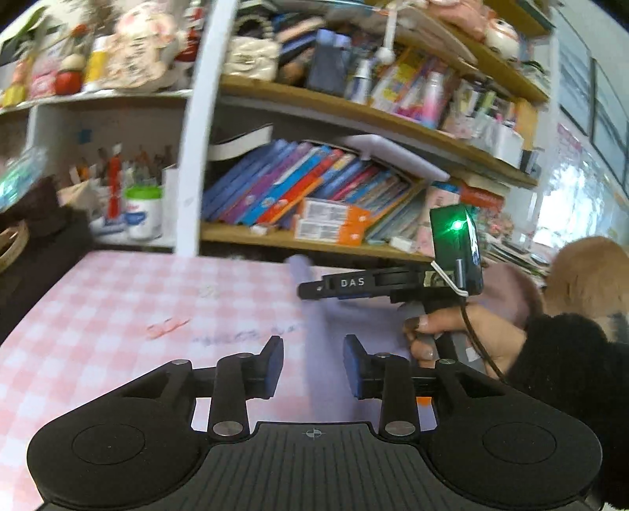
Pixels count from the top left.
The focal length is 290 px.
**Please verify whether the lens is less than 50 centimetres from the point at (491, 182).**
No

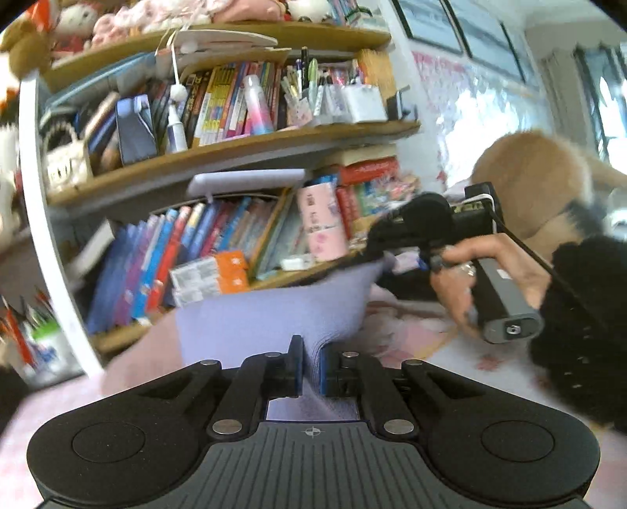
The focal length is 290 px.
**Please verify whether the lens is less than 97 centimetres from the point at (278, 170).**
Yes

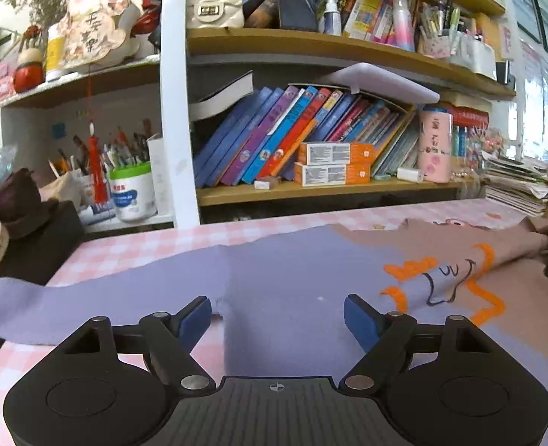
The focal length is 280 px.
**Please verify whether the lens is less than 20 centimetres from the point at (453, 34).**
No

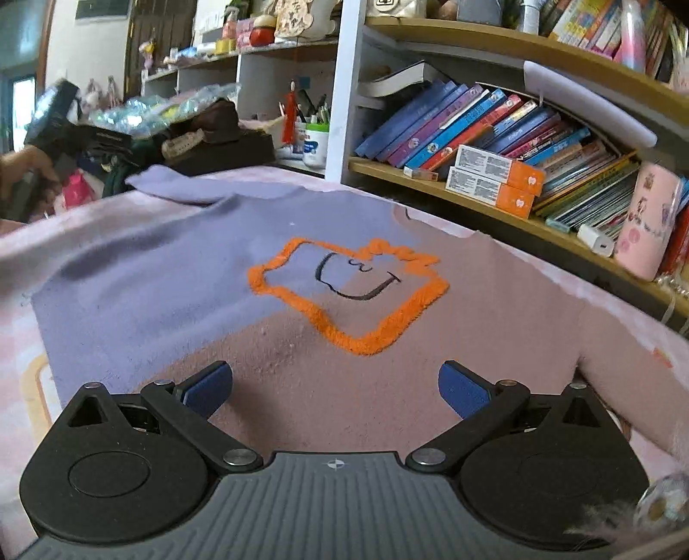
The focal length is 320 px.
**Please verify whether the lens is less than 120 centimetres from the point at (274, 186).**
Yes

